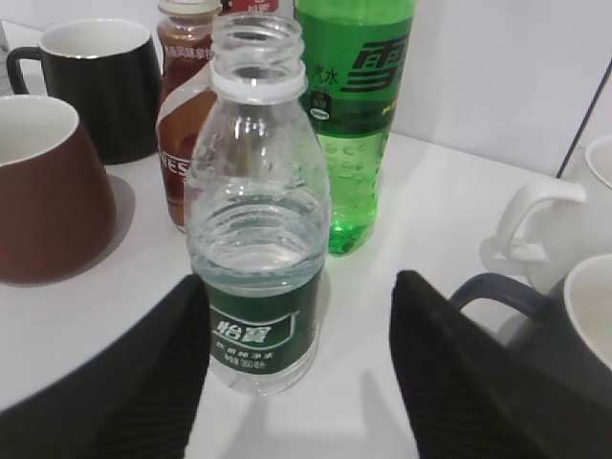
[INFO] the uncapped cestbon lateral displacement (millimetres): 14 left
